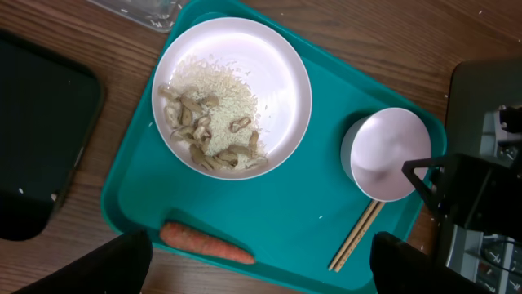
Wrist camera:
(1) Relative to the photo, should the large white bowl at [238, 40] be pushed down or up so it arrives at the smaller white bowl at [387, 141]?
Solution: down
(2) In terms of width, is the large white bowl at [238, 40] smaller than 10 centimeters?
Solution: No.
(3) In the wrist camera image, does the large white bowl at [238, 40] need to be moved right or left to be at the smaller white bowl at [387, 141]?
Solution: right
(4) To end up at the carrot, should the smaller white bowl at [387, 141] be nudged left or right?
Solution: left
